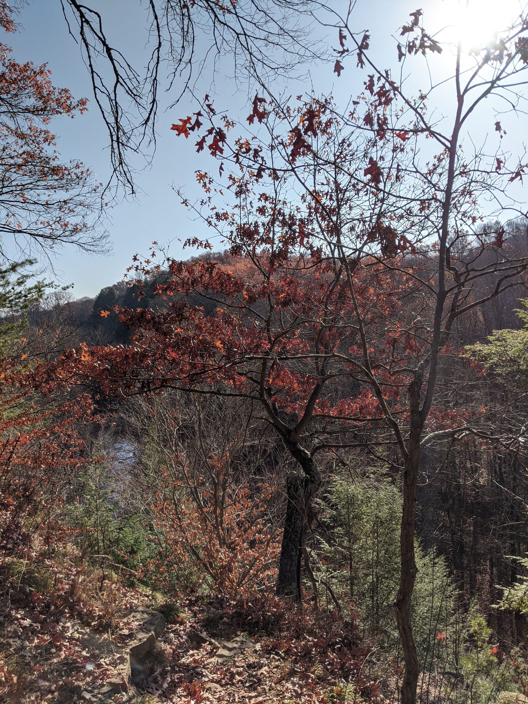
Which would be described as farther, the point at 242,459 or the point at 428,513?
the point at 428,513

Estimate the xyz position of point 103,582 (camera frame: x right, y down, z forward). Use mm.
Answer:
(-1819, 2623, 5129)

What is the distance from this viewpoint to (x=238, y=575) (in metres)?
7.96

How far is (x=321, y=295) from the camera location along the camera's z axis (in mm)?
7473

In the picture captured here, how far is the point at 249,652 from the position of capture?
16.4ft

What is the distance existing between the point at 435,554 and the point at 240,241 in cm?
1480

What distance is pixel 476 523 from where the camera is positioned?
2033cm

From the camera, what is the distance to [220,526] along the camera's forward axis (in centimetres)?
847

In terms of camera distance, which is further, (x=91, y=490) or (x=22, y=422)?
(x=91, y=490)

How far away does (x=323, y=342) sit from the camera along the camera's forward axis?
731cm

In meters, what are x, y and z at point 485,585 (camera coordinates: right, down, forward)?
(9.22, 9.71, 18.78)

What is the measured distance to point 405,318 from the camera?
6.57 metres

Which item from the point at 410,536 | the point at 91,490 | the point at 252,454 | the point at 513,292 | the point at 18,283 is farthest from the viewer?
the point at 513,292

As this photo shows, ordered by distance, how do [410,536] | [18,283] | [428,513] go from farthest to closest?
[428,513] → [18,283] → [410,536]

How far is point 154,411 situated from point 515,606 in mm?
7781

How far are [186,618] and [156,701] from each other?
5.89ft

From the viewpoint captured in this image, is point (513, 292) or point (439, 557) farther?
point (513, 292)

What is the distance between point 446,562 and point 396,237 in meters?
16.0

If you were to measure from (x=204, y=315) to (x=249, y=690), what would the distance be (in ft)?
15.0

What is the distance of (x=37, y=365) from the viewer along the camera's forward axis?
7.02 meters

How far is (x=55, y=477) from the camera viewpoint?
28.3 feet

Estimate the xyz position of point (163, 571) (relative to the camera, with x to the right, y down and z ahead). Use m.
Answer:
(-1.94, 4.21, 8.66)

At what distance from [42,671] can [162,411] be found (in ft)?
21.2
